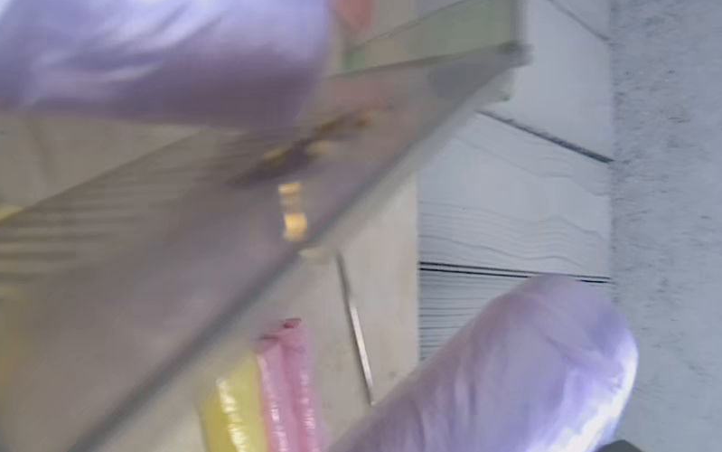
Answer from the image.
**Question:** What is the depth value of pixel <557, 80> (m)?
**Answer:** 0.796m.

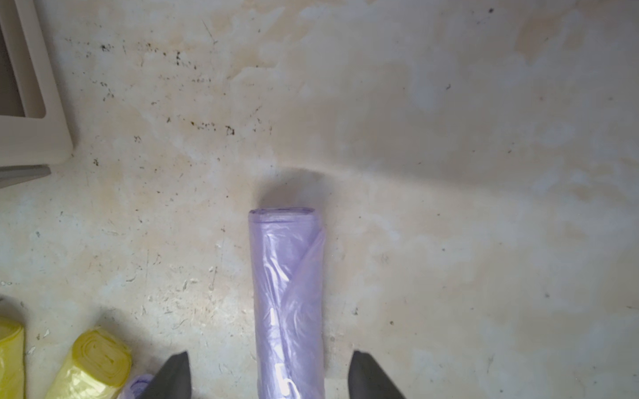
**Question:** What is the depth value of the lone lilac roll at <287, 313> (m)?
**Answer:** 0.145m.

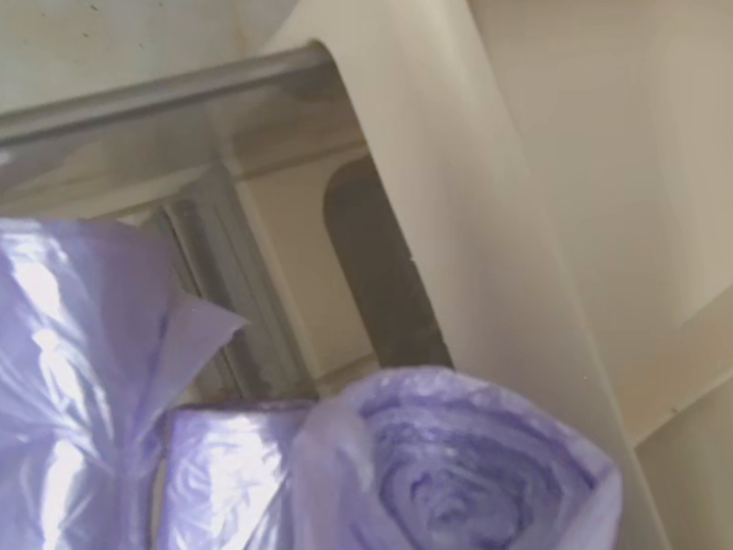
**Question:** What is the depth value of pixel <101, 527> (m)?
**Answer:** 0.137m.

